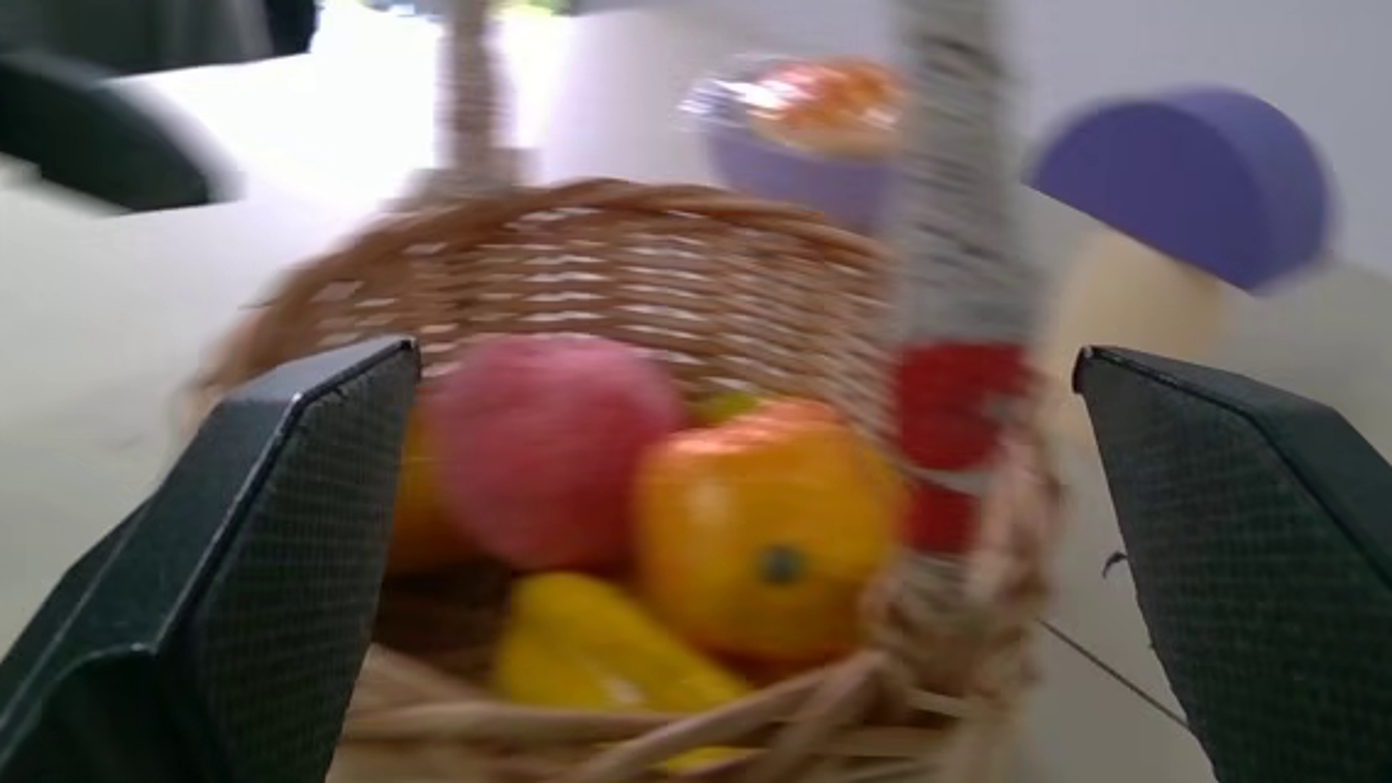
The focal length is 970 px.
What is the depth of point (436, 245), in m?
0.28
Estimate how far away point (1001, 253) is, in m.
0.12
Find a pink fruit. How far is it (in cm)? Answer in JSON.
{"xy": [546, 419], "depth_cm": 22.3}
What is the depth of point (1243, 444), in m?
0.07
